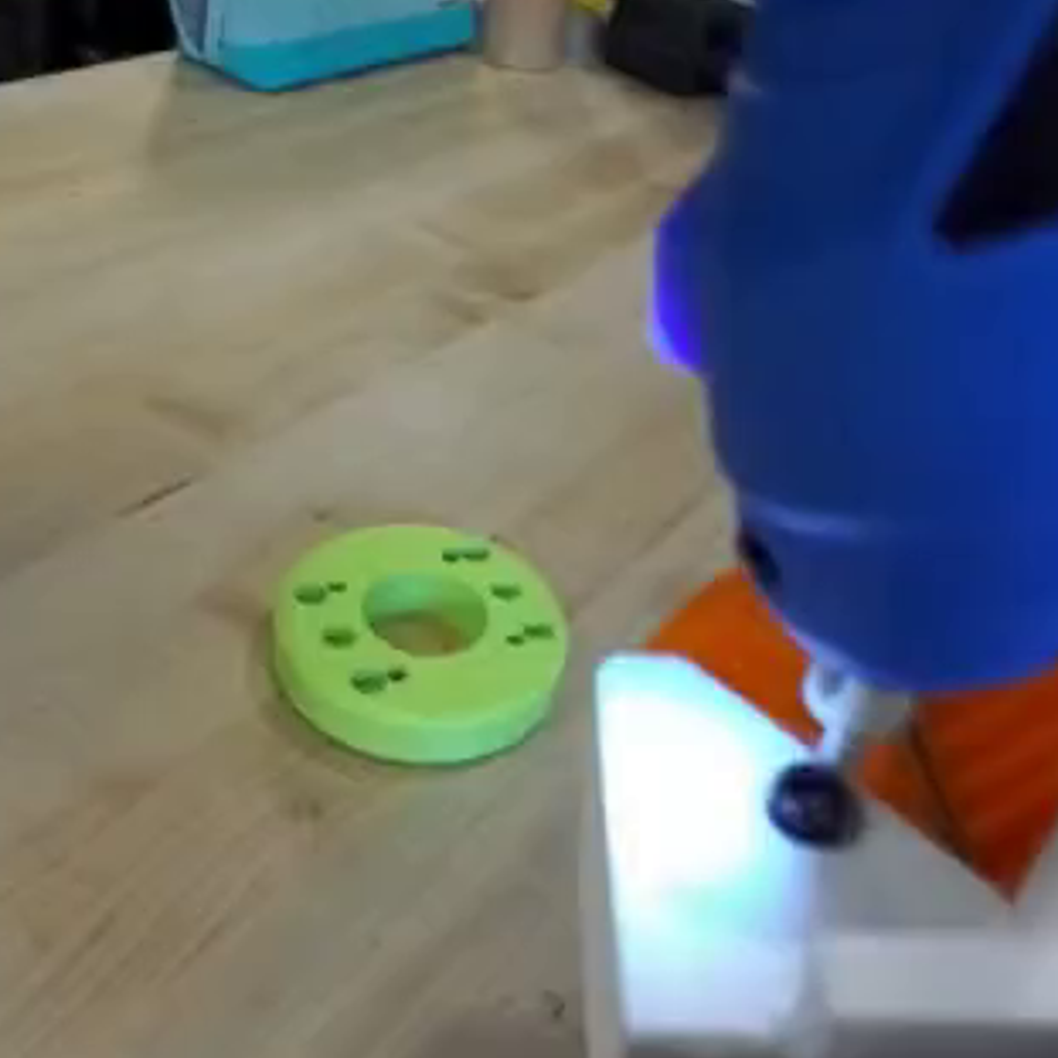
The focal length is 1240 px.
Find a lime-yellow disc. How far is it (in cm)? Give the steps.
Pixel: (420, 620)
Edges: (273, 644), (566, 644)
Size in pixels = 566 - 273 = 293 px
Physical size ≈ 8.4 cm
Distance from the camera = focal length · physical size / size in pixels = 1240 · 8.4 / 293 = 35.5 cm
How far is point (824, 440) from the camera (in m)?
0.080
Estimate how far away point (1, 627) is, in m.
0.356
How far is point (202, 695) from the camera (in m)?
0.350
